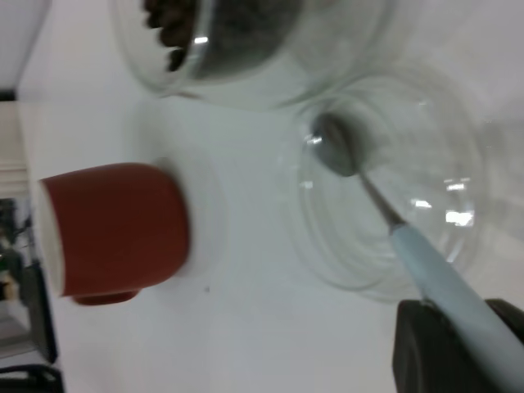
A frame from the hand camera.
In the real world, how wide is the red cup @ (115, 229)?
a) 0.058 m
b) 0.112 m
b)
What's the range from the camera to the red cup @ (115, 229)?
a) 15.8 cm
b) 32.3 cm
b)
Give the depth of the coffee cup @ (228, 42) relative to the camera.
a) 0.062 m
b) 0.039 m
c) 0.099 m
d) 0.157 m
d)
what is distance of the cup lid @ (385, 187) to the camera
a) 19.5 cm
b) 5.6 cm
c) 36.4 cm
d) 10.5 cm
a)
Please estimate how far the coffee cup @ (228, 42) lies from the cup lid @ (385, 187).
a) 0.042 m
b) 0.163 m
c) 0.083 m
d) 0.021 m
c)
